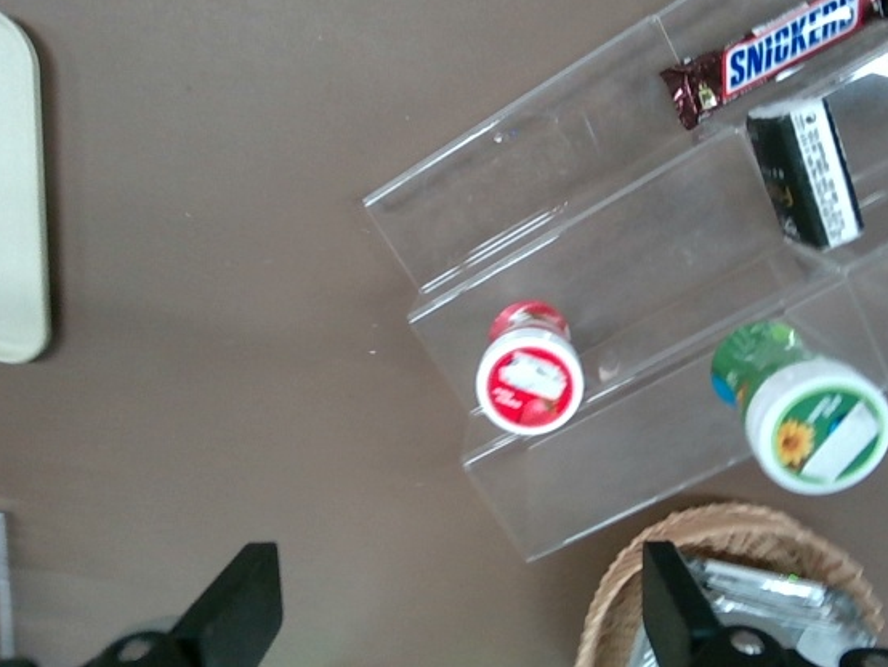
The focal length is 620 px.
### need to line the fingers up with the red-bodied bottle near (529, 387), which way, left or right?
right

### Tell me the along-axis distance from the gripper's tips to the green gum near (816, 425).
10.0cm

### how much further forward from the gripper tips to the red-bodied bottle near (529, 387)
16.6cm

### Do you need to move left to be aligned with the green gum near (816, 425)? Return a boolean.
false

